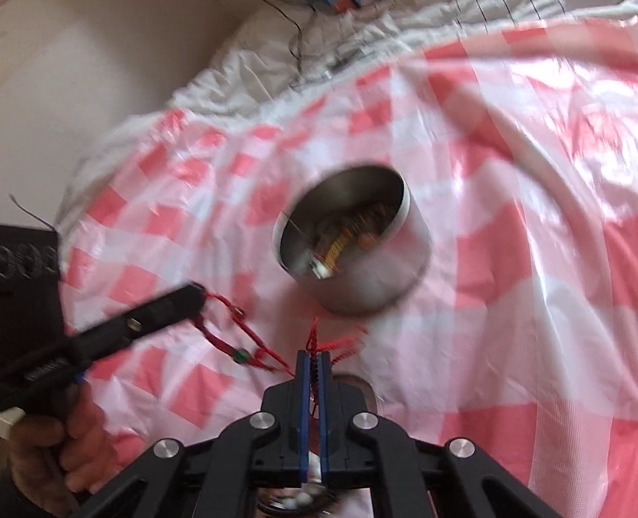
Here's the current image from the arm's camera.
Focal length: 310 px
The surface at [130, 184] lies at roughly 41.9 centimetres from the camera.
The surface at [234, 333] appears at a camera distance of 26.9 centimetres.
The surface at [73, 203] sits 42.5 centimetres from the camera.
